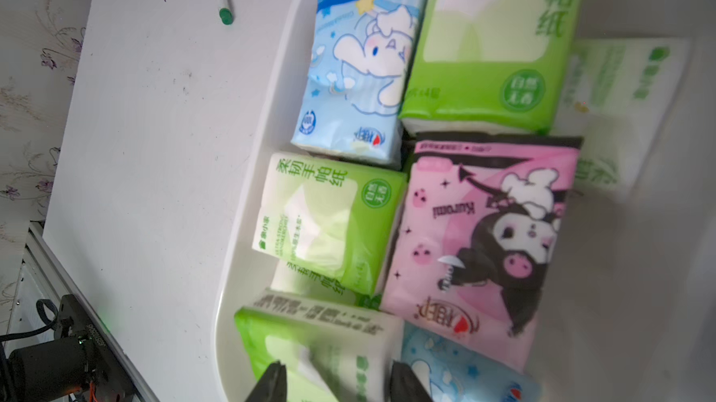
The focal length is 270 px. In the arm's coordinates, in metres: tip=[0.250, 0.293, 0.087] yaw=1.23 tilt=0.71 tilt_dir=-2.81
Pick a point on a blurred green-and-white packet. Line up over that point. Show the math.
Blurred green-and-white packet: at (320, 347)
Where the gripper would land: (331, 378)
Gap right in the picture ≈ -0.002 m
Gap up in the picture ≈ 0.011 m
Picture right, in the arm's axes = (cos(yaw), sin(yaw)) = (cos(1.23), sin(1.23)) = (0.334, 0.942)
Picture up, in the arm's axes = (-sin(yaw), cos(yaw)) = (-0.942, 0.334)
Move = gap right × picture right + gap up × picture up = -0.002 × (0.334, 0.942) + 0.011 × (-0.942, 0.334) = (-0.011, 0.002) m
Target = tip + move = (0.250, 0.293) + (-0.011, 0.002) = (0.239, 0.295) m
Distance to move = √((-0.011)² + 0.002²) = 0.011 m
Lined up before moving (within 0.02 m)? 0.011 < 0.02, so yes
